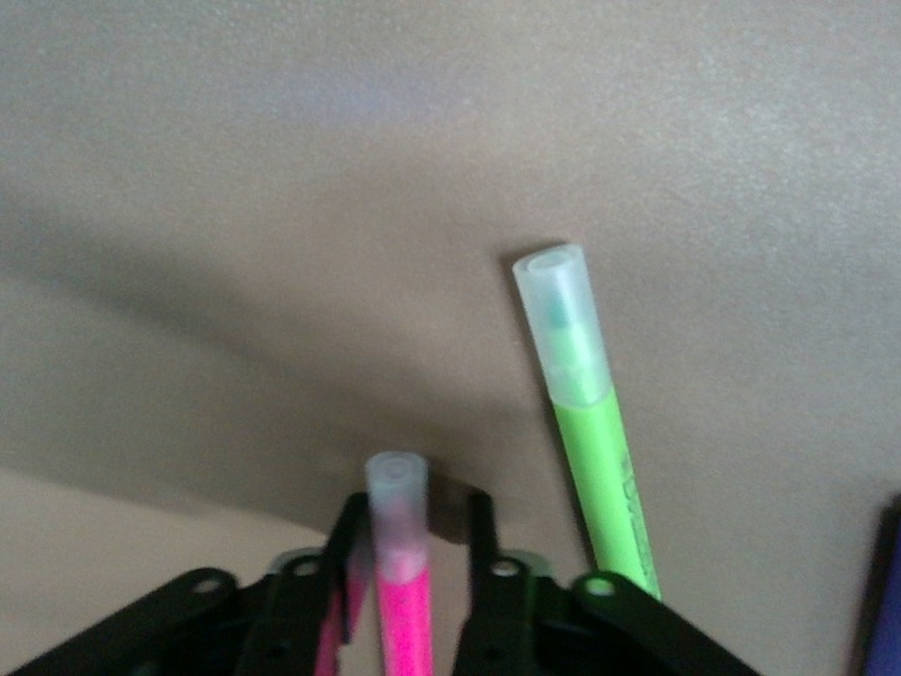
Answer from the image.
**Question:** Suppose the pale cap at <401, 565> and the translucent cap at <566, 338> trade spots. Would the pale cap at <401, 565> then be the one farther left in the image?
**Answer:** no

**Question:** Which direction, left or right in the image, do you nudge the pale cap at <401, 565> to move it farther from the translucent cap at <566, 338>?
**Answer:** left

